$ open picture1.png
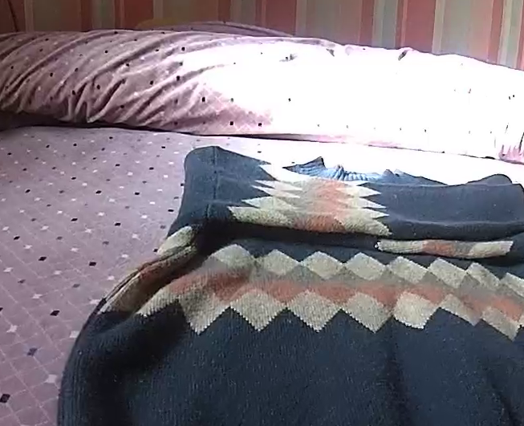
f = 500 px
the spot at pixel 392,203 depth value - 57.7cm
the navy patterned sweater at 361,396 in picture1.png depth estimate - 28.4cm
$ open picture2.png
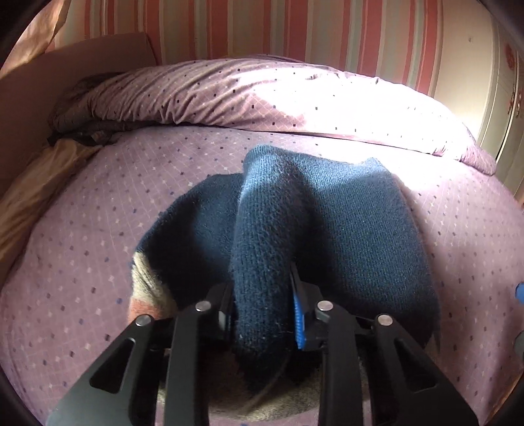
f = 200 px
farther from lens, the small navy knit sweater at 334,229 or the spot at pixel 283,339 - the small navy knit sweater at 334,229
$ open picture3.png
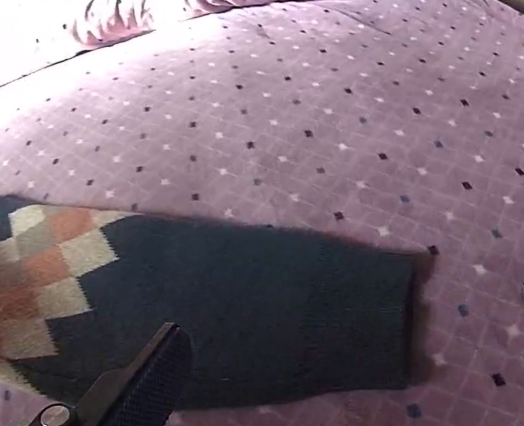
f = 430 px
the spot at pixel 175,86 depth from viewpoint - 47.9cm
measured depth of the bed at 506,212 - 27.9cm
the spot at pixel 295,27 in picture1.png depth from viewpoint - 177.1cm
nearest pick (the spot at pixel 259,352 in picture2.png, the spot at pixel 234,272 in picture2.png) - the spot at pixel 259,352 in picture2.png
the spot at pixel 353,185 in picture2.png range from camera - 19.5cm
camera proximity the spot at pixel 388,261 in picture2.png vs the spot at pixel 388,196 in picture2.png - the spot at pixel 388,261 in picture2.png
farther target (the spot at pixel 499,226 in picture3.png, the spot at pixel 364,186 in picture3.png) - the spot at pixel 364,186 in picture3.png
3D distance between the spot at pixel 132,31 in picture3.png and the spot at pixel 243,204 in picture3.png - 48.0cm
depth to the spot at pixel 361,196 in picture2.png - 18.3cm
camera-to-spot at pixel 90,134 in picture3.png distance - 44.3cm
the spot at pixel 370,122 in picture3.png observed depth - 37.3cm
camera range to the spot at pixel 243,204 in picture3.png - 33.0cm
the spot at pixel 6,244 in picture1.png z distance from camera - 48.3cm
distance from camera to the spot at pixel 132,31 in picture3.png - 65.1cm
